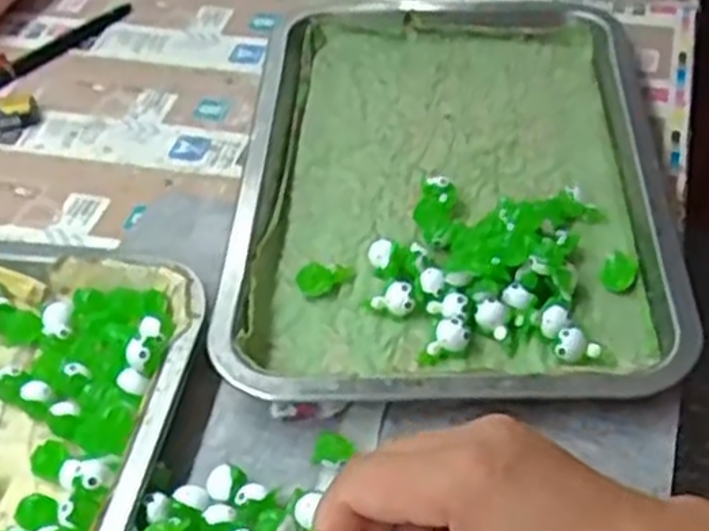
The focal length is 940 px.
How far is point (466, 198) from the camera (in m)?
0.48
